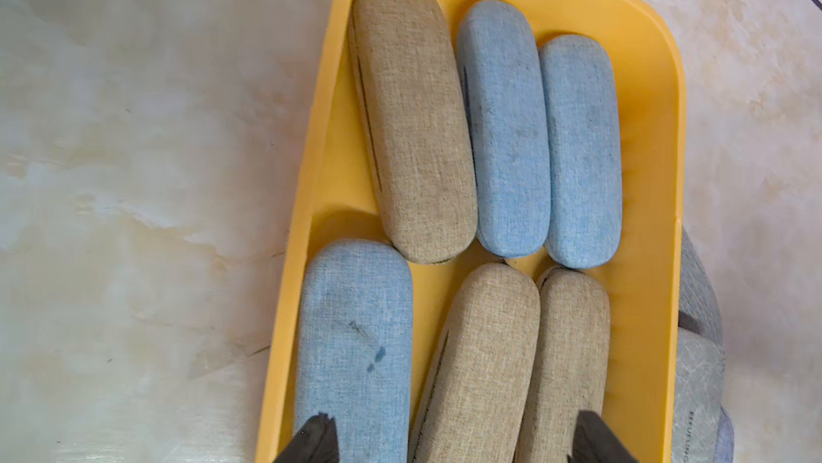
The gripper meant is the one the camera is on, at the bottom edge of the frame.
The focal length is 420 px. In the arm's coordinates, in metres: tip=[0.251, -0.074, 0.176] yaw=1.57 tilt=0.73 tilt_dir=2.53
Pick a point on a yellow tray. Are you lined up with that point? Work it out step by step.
Yellow tray: at (676, 138)
Going straight down, the gripper lands at: (329, 343)
Gap right in the image ~ 0.224 m
Gap up in the image ~ 0.114 m
Image right, in the arm's axes = (cos(yaw), sin(yaw)) = (cos(1.57), sin(1.57)) = (0.001, 1.000)
Image up, in the arm's axes = (-sin(yaw), cos(yaw)) = (-1.000, 0.001)
Move = gap right * image right + gap up * image up = 0.224 * (0.001, 1.000) + 0.114 * (-1.000, 0.001) = (-0.114, 0.224) m
New position = tip + move = (0.251, -0.074) + (-0.114, 0.224) = (0.137, 0.150) m
Distance to move = sqrt((-0.114)**2 + 0.224**2) = 0.251 m
Lined up (within 0.02 m)? 0.251 >= 0.02, so no
